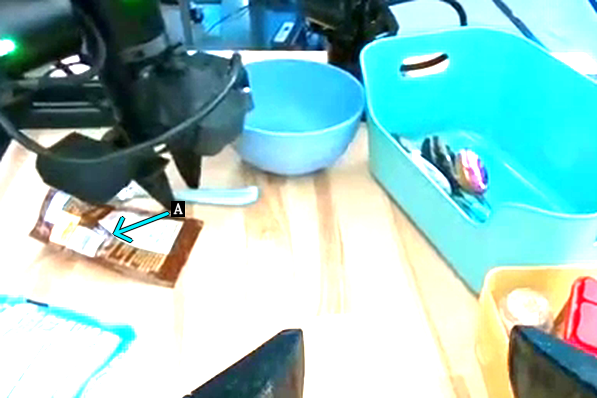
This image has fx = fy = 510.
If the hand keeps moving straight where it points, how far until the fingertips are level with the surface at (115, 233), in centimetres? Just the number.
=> 29.9
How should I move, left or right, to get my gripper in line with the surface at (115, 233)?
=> left
